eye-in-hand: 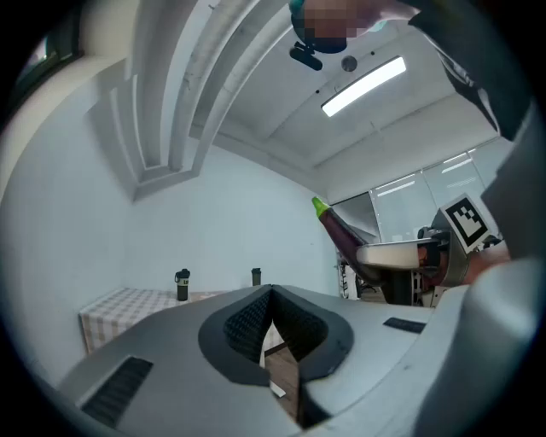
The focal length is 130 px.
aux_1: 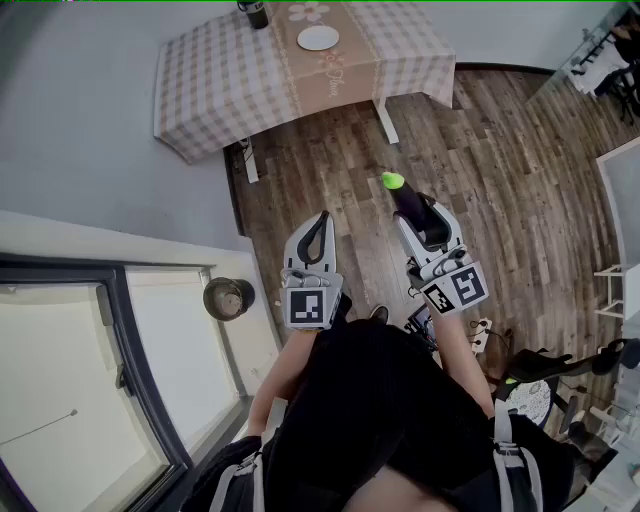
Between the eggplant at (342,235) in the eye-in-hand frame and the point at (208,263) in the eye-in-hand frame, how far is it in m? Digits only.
1.13
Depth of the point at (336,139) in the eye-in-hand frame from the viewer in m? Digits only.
2.29
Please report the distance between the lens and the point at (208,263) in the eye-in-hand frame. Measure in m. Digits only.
1.01
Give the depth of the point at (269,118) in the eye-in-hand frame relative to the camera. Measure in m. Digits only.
1.78
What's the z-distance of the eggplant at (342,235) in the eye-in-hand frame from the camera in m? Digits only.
0.16
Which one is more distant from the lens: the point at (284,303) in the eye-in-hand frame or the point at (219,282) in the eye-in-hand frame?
point at (219,282) in the eye-in-hand frame
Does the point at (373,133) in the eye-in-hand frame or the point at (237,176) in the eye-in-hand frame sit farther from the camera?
point at (373,133) in the eye-in-hand frame
